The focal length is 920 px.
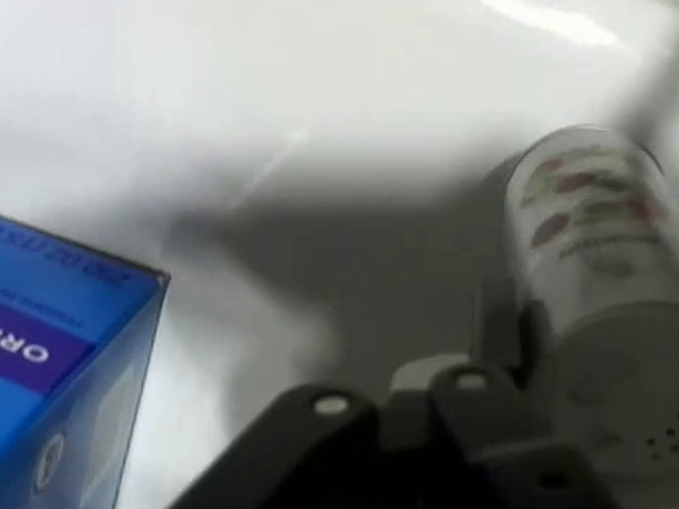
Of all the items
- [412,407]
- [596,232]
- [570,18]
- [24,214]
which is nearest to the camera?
[412,407]

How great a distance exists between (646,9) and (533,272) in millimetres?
153

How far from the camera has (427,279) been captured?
30.7cm

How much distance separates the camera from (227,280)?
31.7 cm

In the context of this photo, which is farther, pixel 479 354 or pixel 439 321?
pixel 439 321

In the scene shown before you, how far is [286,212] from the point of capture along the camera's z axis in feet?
1.008

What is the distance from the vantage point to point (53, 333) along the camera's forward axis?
273mm

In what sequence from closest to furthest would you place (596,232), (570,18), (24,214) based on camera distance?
(596,232) < (570,18) < (24,214)

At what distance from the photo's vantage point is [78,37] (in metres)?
0.300

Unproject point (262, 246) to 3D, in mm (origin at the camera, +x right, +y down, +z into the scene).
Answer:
(-25, -3, 312)

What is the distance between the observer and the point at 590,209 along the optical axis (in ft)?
0.578

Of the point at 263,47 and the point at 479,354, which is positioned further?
the point at 263,47

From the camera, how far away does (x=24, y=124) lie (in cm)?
31.2

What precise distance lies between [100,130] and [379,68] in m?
0.093

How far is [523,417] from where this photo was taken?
0.383 feet

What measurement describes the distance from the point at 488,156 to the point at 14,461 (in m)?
0.159

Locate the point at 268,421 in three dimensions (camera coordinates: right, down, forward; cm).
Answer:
(-0.9, 2.1, 11.9)

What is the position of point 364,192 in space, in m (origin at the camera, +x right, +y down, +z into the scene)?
(0.009, -0.020, 0.301)

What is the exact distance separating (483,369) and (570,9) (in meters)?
0.187

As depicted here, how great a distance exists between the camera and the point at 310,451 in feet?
0.366

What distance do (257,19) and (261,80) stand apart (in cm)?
1.9

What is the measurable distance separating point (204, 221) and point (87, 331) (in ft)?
0.179

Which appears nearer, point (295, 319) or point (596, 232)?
point (596, 232)
